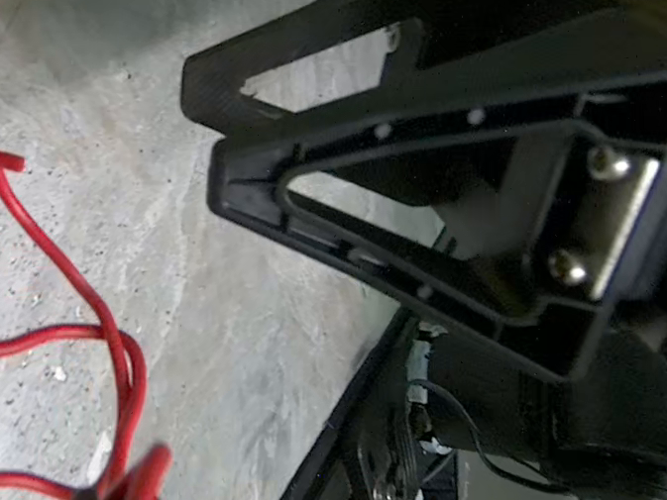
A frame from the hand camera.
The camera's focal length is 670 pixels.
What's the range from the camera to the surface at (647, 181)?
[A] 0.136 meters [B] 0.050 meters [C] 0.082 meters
A

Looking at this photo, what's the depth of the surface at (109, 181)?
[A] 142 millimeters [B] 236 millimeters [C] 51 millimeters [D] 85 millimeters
B

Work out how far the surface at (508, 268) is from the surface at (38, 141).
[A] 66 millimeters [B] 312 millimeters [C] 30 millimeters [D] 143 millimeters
D

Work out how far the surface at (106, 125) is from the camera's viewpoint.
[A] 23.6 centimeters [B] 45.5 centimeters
A

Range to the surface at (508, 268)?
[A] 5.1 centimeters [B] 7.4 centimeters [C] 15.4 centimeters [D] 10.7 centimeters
C

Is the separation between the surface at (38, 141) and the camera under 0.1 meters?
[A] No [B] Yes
A

